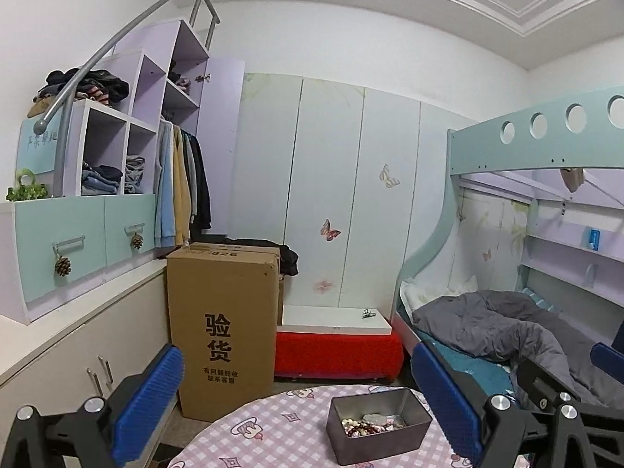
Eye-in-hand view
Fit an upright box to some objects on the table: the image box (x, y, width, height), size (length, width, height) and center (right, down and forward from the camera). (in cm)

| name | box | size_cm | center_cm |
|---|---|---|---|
| dark gray rectangular box | [327, 389, 105, 77] | [16.3, 10.0, 6.5] | [10.8, 29.2, 35.6] |

